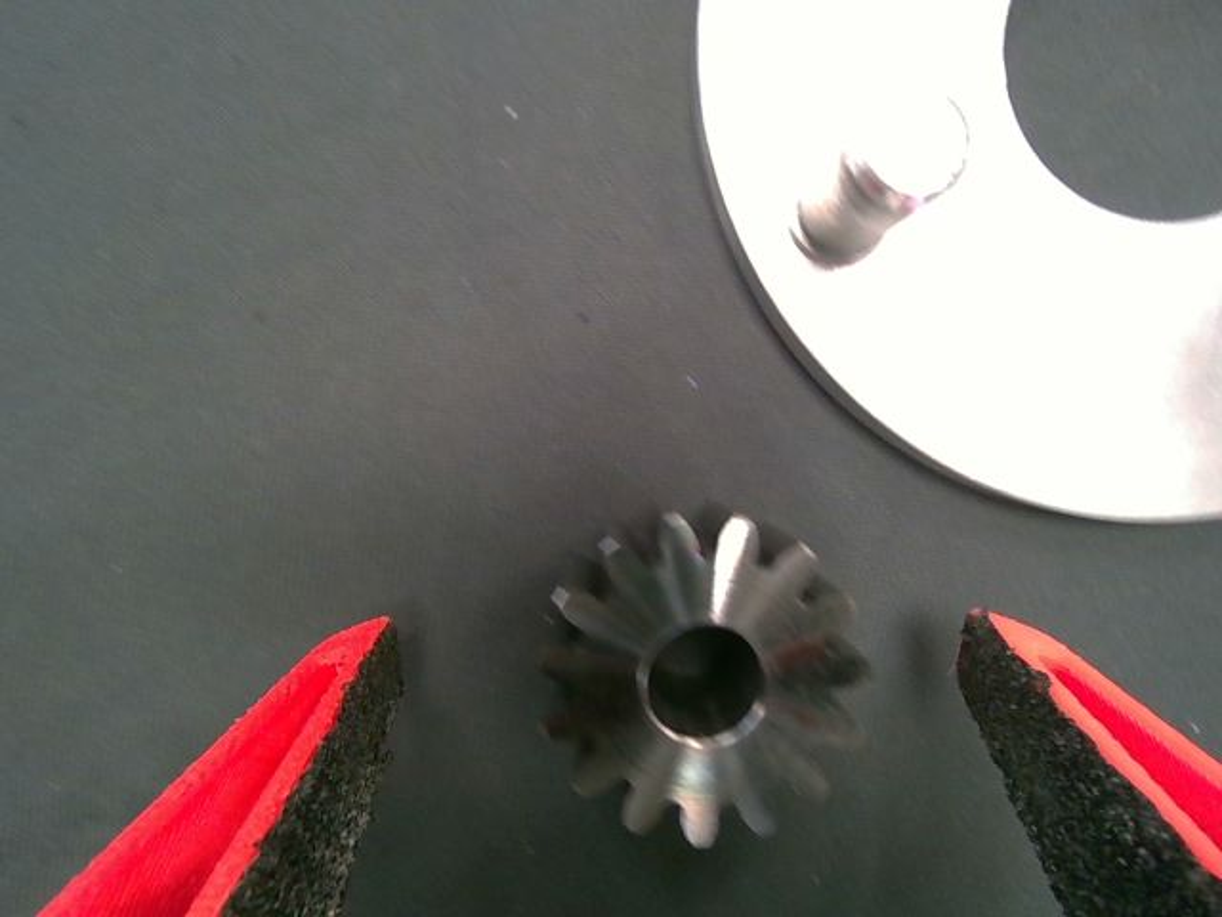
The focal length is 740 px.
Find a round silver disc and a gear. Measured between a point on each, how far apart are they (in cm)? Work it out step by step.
Round silver disc: at (1024, 333), depth ≈ 10.8 cm
Gear: at (701, 669), depth ≈ 10.1 cm
Offset across the image ≈ 6.8 cm
Depth offset = 10.8 − 10.1 = 0.7 cm
Total distance = √(offset across the image² + depth offset²) = √(6.8² + 0.7²) = 6.8 cm
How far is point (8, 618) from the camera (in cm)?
11.3
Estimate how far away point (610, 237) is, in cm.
11.2
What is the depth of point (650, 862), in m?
0.117
